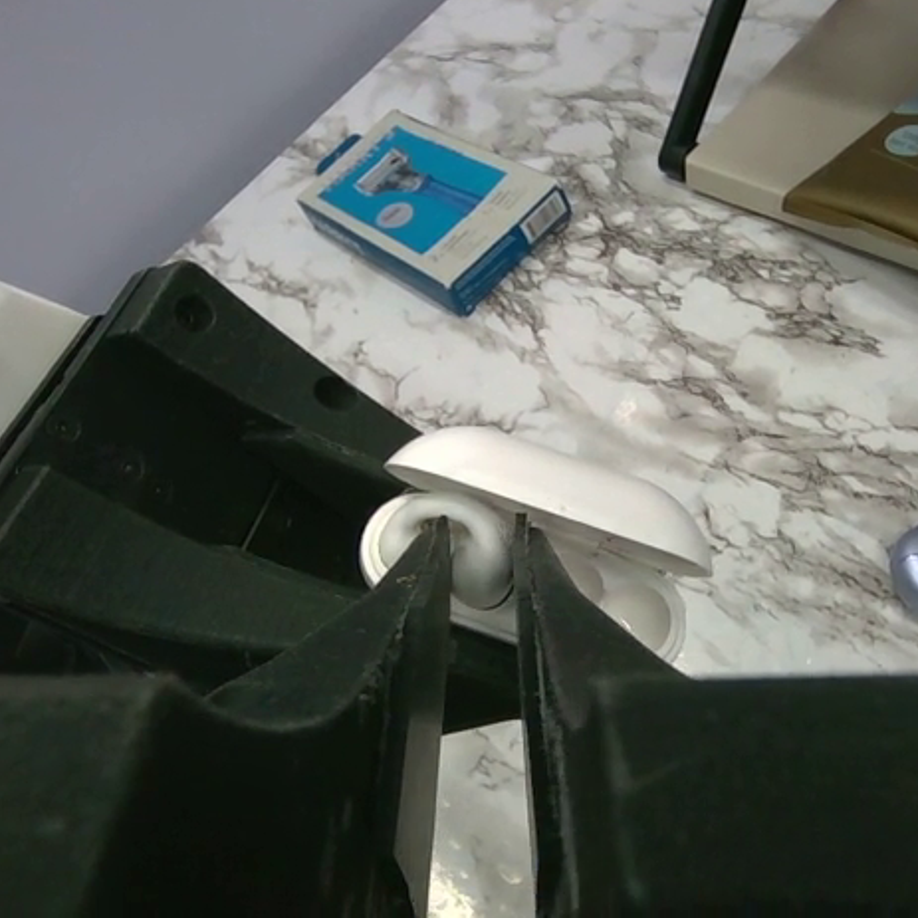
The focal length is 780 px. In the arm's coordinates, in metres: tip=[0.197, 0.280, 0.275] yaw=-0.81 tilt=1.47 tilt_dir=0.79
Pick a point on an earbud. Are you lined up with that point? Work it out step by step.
Earbud: pixel (478, 532)
Spot straight below the gripper: (666, 792)
Error right in the picture: about 0.000 m
Error up in the picture: about 0.003 m
Picture right, in the arm's axes = (cos(yaw), sin(yaw)) = (cos(-0.81), sin(-0.81)) = (0.689, -0.724)
Picture up, in the arm's axes = (-sin(yaw), cos(yaw)) = (0.724, 0.689)
Move = error right * picture right + error up * picture up = 0.000 * (0.689, -0.724) + 0.003 * (0.724, 0.689) = (0.002, 0.002) m
New position = tip + move = (0.197, 0.280) + (0.002, 0.002) = (0.199, 0.282) m
Distance to move = sqrt(0.002^2 + 0.002^2) = 0.003 m
Lined up (within 0.02 m)? 0.003 < 0.02, so yes
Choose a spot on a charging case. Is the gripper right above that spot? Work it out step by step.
Charging case: pixel (619, 532)
Spot straight below the gripper: (666, 792)
Error right in the picture: about 0.027 m (measured parallel to the ground, though from here the point appears left of the landing spot)
Error up in the picture: about -0.002 m
Picture right, in the arm's axes = (cos(yaw), sin(yaw)) = (cos(-0.81), sin(-0.81)) = (0.689, -0.724)
Picture up, in the arm's axes = (-sin(yaw), cos(yaw)) = (0.724, 0.689)
Move = error right * picture right + error up * picture up = 0.027 * (0.689, -0.724) + (-0.002) * (0.724, 0.689) = (0.017, -0.021) m
New position = tip + move = (0.197, 0.280) + (0.017, -0.021) = (0.214, 0.259) m
Distance to move = sqrt(0.017^2 + (-0.021)^2) = 0.027 m
Lined up (within 0.02 m)? 0.027 >= 0.02, so no
